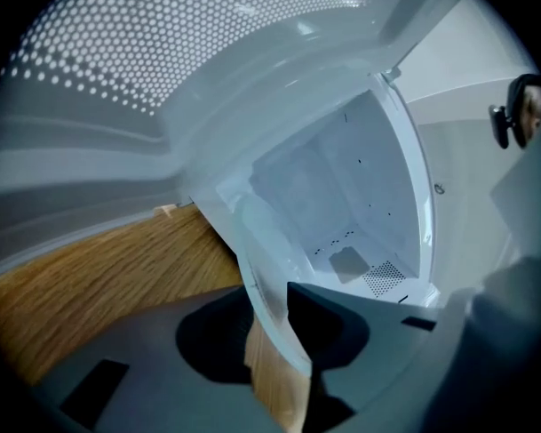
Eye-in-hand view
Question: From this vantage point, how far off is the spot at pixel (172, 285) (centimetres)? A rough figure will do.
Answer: Roughly 8 cm

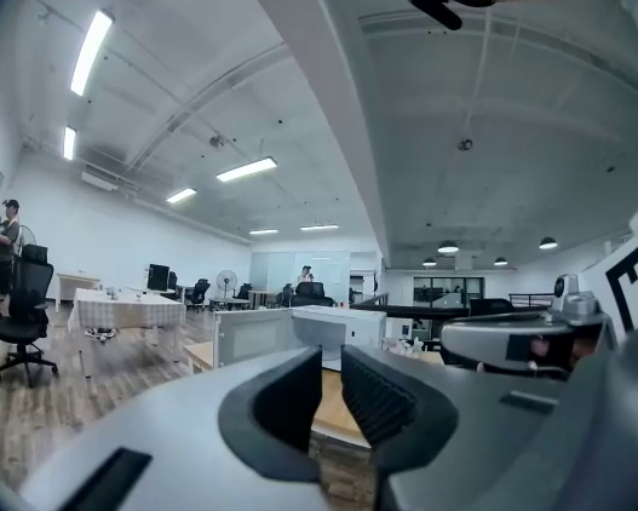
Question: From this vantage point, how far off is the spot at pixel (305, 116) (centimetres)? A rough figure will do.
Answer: Roughly 210 cm

